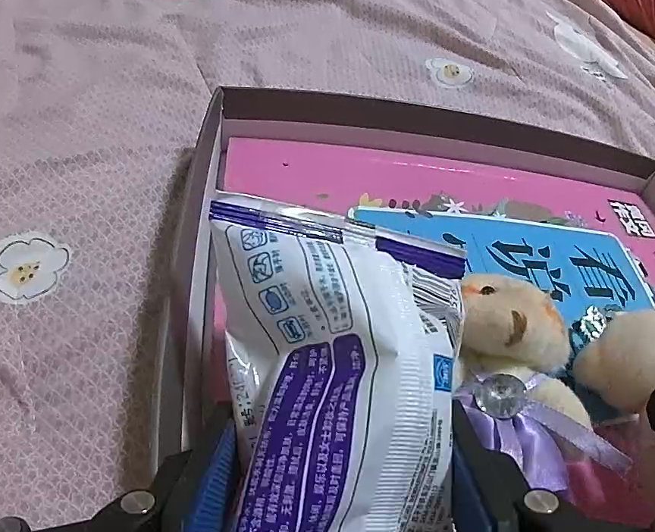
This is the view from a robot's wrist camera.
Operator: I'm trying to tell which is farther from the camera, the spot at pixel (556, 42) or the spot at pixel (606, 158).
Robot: spot at pixel (556, 42)
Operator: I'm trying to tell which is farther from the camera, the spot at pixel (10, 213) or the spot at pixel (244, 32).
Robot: spot at pixel (244, 32)
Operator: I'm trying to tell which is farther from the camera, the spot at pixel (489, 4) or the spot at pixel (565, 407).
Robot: spot at pixel (489, 4)
